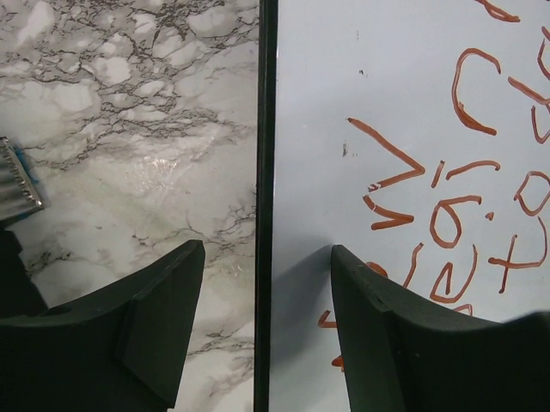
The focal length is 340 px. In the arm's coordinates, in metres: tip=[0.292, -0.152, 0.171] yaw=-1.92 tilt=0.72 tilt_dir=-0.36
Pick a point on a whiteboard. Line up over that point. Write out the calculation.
Whiteboard: pixel (413, 106)
Spot straight below the gripper: (262, 252)
Error right in the picture ≈ 0.072 m
Error up in the picture ≈ 0.066 m
Picture right, in the arm's axes = (cos(yaw), sin(yaw)) = (cos(-1.92), sin(-1.92)) = (-0.342, -0.940)
Picture up, in the arm's axes = (-sin(yaw), cos(yaw)) = (0.940, -0.342)
Move = error right · picture right + error up · picture up = 0.072 · (-0.342, -0.940) + 0.066 · (0.940, -0.342) = (0.037, -0.090) m
Target = tip + move = (0.292, -0.152) + (0.037, -0.090) = (0.329, -0.242) m
Length of the move = √(0.037² + (-0.090)²) = 0.097 m
Lined up already (within 0.02 m)? 0.097 ≥ 0.02, so no
